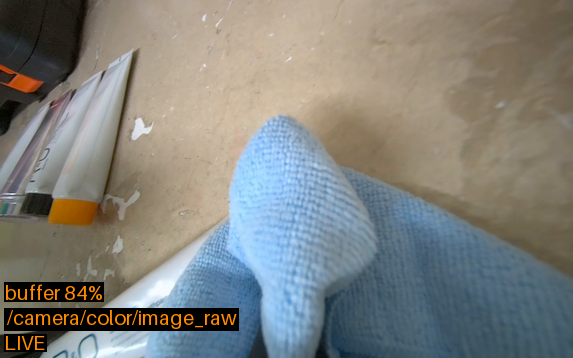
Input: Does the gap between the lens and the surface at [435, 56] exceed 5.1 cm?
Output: yes
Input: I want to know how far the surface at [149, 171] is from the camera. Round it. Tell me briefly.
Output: Looks like 17 cm.
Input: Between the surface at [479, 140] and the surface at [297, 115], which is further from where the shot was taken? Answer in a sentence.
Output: The surface at [297, 115], it's more distant.
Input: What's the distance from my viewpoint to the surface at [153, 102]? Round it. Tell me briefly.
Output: Around 19 cm.
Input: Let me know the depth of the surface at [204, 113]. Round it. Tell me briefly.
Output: Maybe 16 cm.
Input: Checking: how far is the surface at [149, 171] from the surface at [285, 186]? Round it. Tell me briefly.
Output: Close to 16 cm.
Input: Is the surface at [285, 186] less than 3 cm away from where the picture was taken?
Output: no
